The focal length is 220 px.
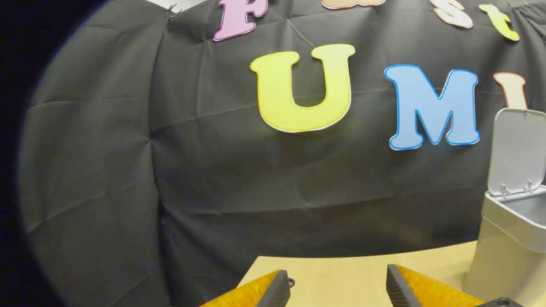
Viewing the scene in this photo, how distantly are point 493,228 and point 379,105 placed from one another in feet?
1.776

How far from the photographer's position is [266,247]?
75.0cm

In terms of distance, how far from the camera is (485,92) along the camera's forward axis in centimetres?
47.9

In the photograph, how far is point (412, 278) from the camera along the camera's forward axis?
0.279 feet

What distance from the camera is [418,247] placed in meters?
0.574

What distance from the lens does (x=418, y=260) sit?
0.473 meters

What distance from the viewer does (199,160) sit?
819mm

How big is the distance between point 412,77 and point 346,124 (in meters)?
0.318

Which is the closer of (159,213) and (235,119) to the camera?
(235,119)

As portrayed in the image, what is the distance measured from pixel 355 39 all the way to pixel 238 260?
109.8 cm

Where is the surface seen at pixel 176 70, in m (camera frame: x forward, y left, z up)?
(0.868, 0.482, 0.448)

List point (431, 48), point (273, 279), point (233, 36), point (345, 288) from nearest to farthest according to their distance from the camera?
point (273, 279)
point (345, 288)
point (431, 48)
point (233, 36)

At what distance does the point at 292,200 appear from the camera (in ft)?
2.339

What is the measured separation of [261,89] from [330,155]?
1.196ft

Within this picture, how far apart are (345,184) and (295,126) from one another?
274 millimetres

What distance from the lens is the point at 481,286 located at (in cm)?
18.7

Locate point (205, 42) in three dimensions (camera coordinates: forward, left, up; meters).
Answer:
(0.826, 0.347, 0.578)

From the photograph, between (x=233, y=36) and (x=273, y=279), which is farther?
(x=233, y=36)

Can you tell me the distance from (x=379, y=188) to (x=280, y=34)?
762 millimetres

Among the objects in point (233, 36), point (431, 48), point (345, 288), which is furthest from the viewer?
point (233, 36)

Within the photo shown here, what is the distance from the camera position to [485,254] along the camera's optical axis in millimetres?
213

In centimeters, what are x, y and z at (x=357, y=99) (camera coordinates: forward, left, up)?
(64.2, -26.8, 21.3)

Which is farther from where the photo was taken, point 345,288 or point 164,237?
point 164,237
